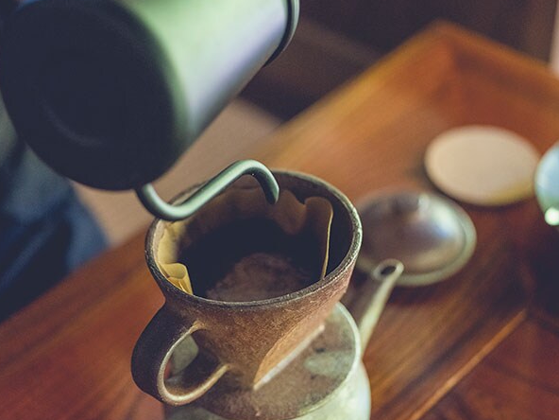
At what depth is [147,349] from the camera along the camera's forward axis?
48 centimetres

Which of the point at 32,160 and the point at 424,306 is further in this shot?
the point at 32,160

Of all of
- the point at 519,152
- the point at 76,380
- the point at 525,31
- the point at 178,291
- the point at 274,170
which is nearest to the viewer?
the point at 178,291

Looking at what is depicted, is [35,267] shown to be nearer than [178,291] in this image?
No

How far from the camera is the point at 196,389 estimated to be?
1.67 ft

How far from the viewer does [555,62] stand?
4.98ft

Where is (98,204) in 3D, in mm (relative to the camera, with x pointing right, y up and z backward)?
(-387, 11, -1791)

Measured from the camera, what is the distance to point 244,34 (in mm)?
424

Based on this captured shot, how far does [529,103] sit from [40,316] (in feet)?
1.96

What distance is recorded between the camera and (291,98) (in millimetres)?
2084

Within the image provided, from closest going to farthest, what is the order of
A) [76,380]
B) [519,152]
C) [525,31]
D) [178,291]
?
[178,291] < [76,380] < [519,152] < [525,31]

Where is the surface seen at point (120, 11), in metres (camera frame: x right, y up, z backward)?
(-0.07, 0.09, -0.37)

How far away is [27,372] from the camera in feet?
2.33

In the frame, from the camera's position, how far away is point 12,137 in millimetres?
999

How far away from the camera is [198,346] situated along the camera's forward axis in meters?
0.53

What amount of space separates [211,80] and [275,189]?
0.14 m

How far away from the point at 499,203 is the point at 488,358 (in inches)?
8.0

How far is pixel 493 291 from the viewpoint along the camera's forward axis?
30.5 inches

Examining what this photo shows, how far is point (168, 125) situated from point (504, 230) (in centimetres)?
54

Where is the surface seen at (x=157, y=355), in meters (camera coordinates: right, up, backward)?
(-0.07, -0.08, -0.47)

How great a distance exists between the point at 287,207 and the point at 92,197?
131 centimetres

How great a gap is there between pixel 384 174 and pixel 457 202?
0.28 ft

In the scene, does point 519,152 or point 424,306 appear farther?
point 519,152
